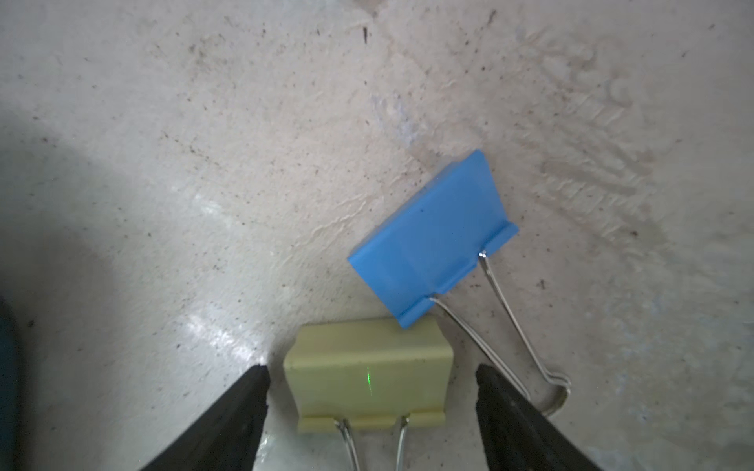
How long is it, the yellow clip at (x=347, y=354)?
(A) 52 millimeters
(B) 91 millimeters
A
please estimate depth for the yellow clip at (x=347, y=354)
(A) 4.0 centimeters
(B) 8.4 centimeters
B
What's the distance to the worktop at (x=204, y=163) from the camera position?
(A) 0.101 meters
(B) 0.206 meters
A
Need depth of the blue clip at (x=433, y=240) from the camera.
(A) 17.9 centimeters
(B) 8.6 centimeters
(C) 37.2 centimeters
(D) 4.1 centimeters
B
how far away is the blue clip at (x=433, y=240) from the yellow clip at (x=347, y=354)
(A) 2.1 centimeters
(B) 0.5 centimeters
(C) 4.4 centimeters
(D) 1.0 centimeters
C
